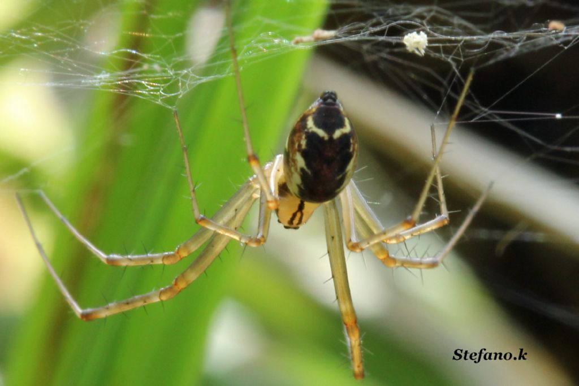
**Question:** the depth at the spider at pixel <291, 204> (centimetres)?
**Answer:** I'd estimate 3.1 cm.

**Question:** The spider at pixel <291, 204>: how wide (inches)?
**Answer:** 0.6 in wide.

